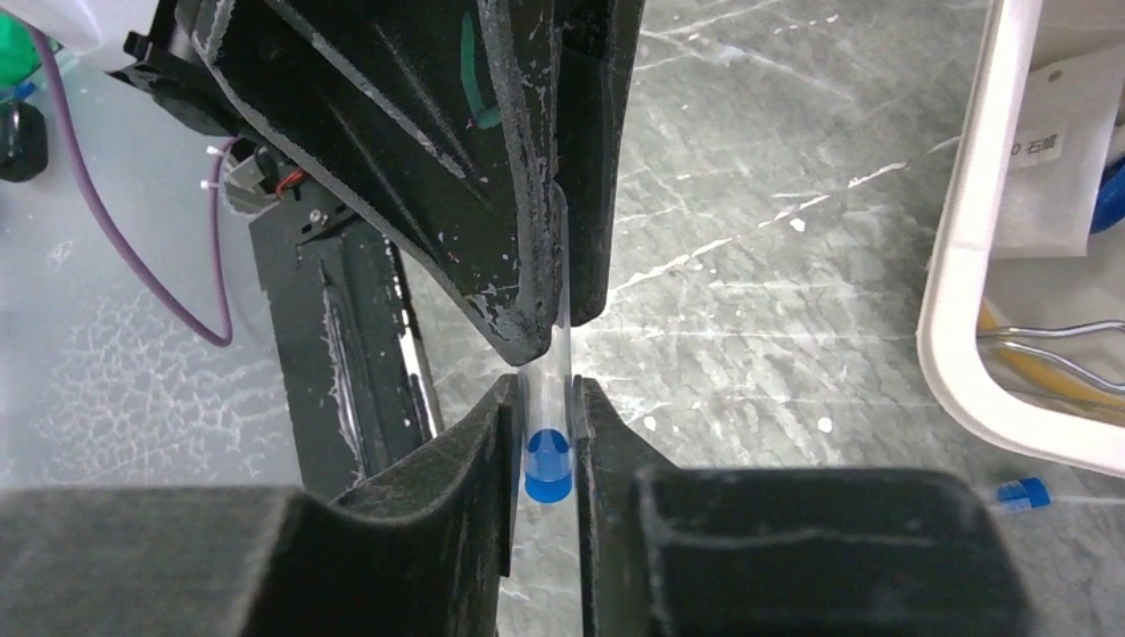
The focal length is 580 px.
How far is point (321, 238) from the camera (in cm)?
44.9
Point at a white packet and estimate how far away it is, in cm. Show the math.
Location: (1072, 96)
Edge pixels: (1036, 256), (1081, 56)
Size in the image = sqrt((1081 - 1036)^2 + (256 - 56)^2) = 205 px
Real size ≈ 9.4 cm
Depth = focal length * real size / size in the image = 580 * 9.4 / 205 = 26.6 cm
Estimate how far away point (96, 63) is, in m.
0.324
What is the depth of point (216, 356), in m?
0.473
